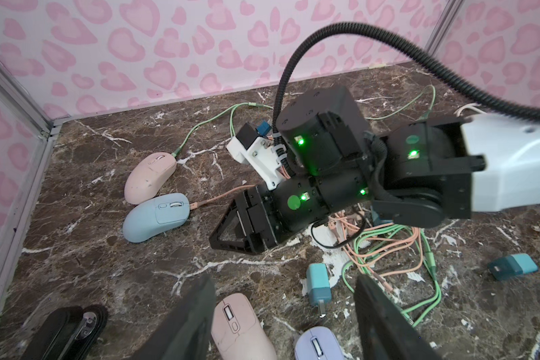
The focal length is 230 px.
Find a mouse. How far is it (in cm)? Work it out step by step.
Pixel: (160, 214)
Endpoints: (148, 200), (162, 232)
Apparent span = √((162 − 148)² + (232 − 200)²) = 35 px
Real span ≈ 5.7 cm
Depth = focal length × real span / apparent span = 230 × 5.7 / 35 = 37.5 cm
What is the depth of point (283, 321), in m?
0.328
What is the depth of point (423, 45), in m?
0.832
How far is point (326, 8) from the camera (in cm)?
61.6
